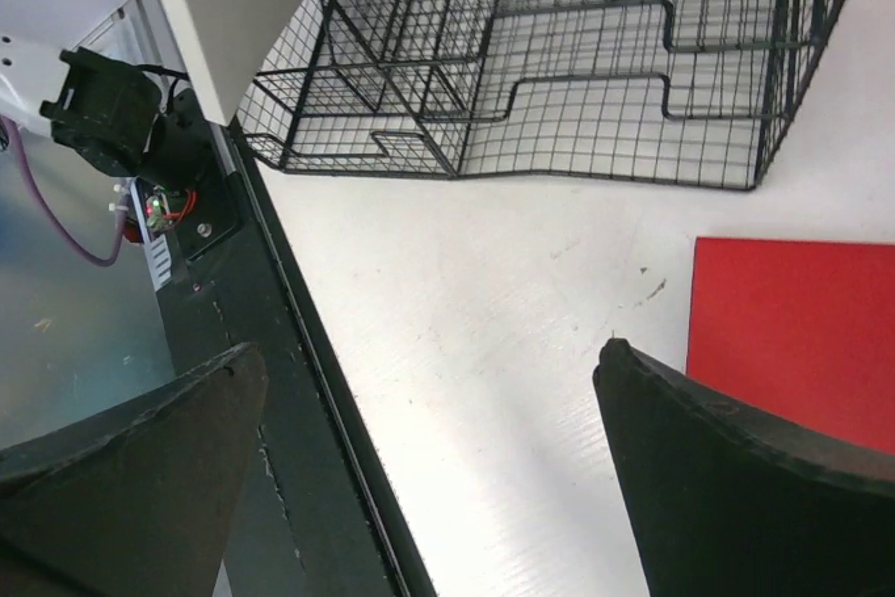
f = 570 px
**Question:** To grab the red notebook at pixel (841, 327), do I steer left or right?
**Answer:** right

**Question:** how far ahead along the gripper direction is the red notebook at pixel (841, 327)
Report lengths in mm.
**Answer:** 105

